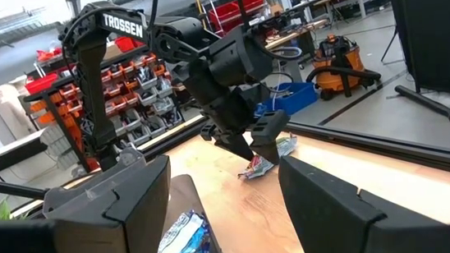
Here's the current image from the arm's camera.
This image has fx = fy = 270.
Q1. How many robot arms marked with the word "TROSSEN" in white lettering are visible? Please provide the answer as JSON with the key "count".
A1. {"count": 1}

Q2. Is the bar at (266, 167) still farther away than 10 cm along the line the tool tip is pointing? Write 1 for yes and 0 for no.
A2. 1

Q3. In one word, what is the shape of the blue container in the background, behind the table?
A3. Rectangular

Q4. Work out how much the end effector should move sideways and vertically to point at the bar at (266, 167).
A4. 10.2 cm right and 17.8 cm down, roughly.

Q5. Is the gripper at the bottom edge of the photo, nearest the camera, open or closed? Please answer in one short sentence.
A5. The gripper is open.

